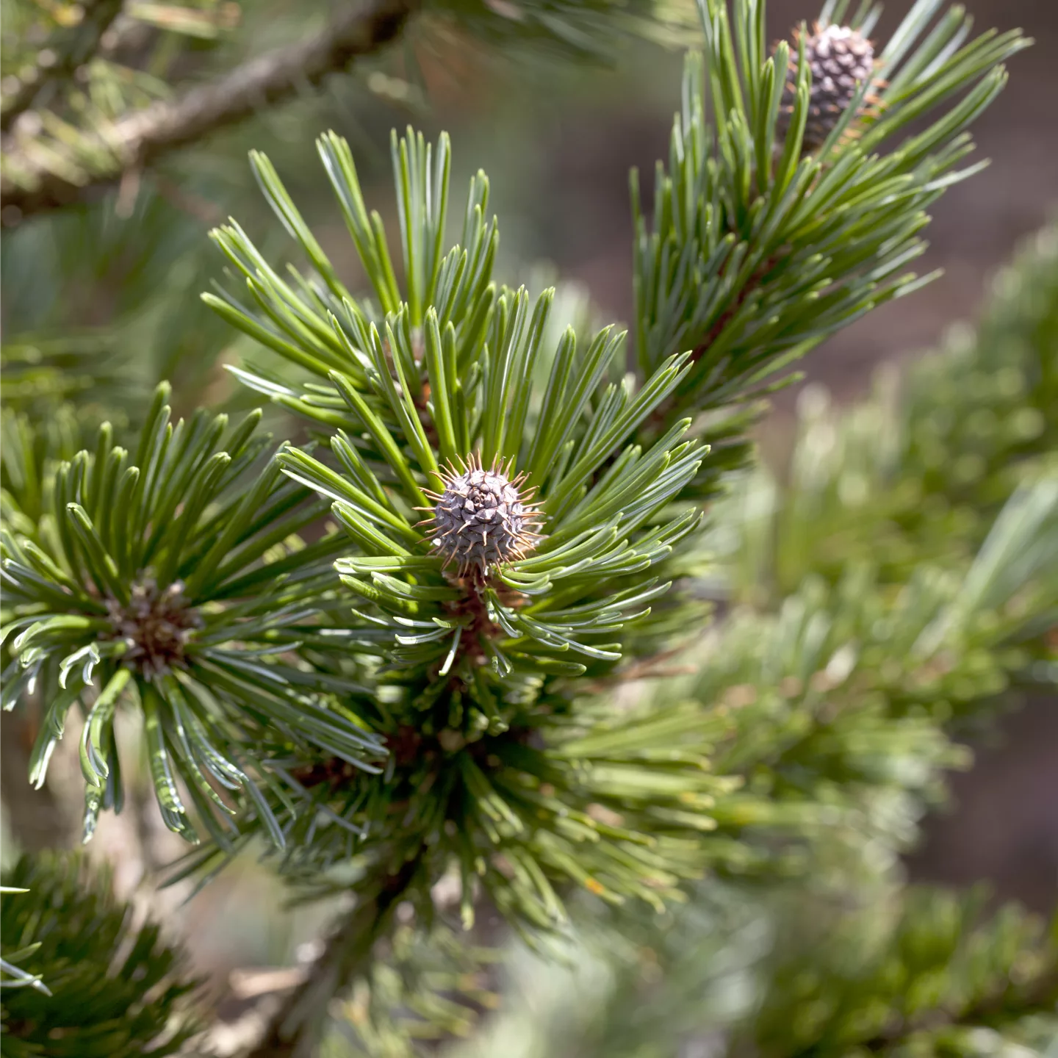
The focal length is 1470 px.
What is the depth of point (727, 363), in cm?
26.7
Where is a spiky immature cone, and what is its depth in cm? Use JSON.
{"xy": [827, 79], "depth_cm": 26.4}
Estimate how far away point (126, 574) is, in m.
0.254
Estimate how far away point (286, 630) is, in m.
0.254
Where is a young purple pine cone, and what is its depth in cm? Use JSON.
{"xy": [483, 516], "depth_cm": 22.3}
